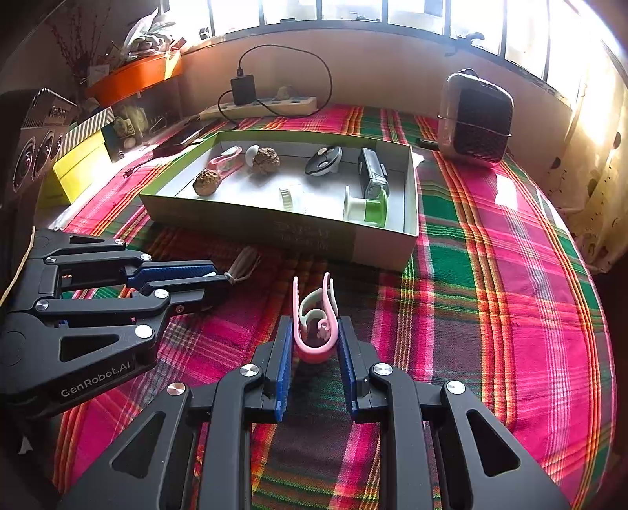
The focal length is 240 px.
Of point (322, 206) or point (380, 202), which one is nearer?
point (380, 202)

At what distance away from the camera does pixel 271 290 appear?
15.6cm

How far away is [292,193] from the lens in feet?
0.578

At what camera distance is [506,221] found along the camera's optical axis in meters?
0.199

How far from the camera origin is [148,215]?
21.9 cm

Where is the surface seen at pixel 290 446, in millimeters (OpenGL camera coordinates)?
(-11, -91, -95)

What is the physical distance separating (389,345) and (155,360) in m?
0.121

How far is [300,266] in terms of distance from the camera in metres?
0.167

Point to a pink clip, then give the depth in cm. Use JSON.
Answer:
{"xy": [316, 333], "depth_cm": 11.7}

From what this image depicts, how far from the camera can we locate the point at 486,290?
14.7 cm

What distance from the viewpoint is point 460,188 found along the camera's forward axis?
23.3cm

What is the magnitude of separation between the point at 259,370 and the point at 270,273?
92 millimetres

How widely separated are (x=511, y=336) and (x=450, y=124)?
0.269 meters

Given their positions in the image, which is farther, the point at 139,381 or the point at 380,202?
the point at 380,202

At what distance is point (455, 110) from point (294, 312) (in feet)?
1.028

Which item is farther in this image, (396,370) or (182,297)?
(182,297)

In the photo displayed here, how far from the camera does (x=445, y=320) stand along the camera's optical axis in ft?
0.443

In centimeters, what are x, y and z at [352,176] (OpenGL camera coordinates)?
(4.2, 9.1, -23.9)
